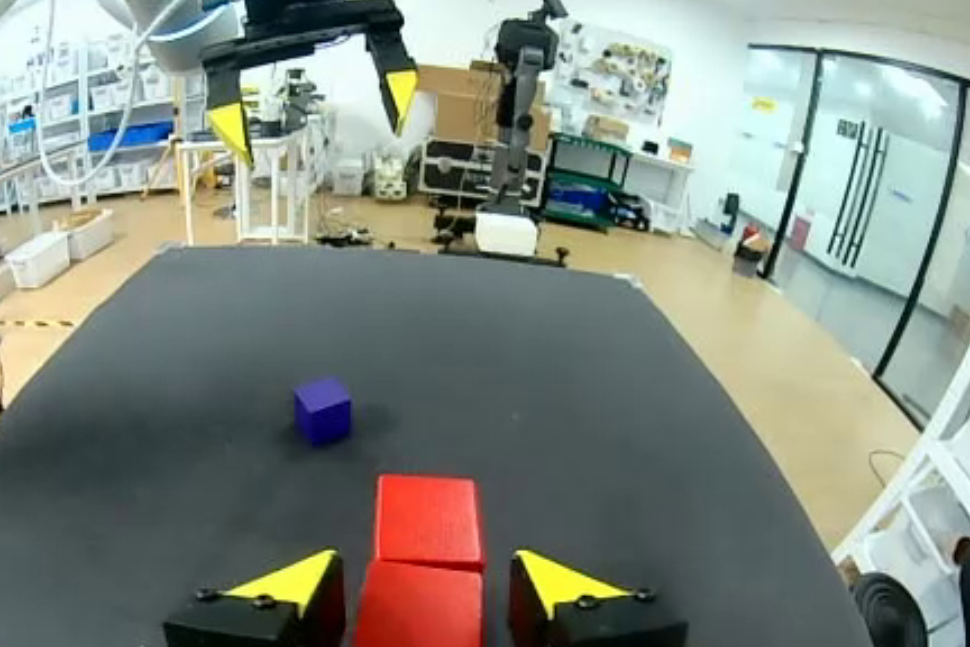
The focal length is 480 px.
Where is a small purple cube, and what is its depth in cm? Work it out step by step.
Location: (322, 403)
Edges: (316, 380), (332, 442)
Size in the image = sqrt((332 - 316)^2 + (442 - 380)^2) = 64 px
Real size ≈ 4.3 cm
Depth = focal length * real size / size in the image = 480 * 4.3 / 64 = 32.2 cm
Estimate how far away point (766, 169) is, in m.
3.306
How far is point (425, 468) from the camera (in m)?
0.308
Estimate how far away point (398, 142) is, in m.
3.608
